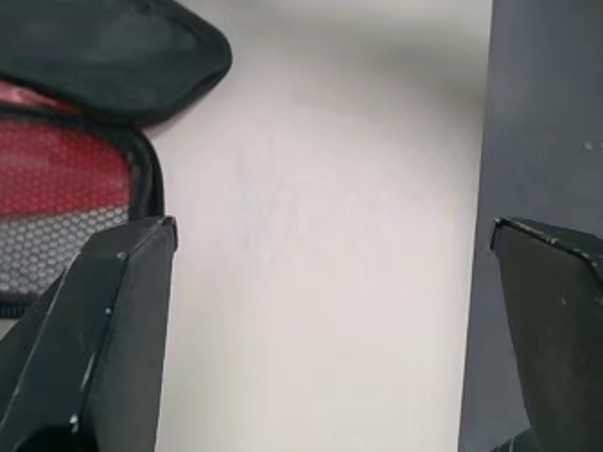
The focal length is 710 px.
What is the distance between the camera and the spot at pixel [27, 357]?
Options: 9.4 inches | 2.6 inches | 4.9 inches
2.6 inches

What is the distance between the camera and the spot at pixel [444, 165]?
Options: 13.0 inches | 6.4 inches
13.0 inches

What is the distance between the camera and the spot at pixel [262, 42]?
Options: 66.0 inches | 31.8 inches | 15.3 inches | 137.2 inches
15.3 inches

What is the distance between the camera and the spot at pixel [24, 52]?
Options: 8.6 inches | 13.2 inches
13.2 inches

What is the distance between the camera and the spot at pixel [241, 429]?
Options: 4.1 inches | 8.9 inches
8.9 inches

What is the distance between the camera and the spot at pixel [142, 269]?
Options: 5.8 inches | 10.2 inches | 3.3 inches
3.3 inches

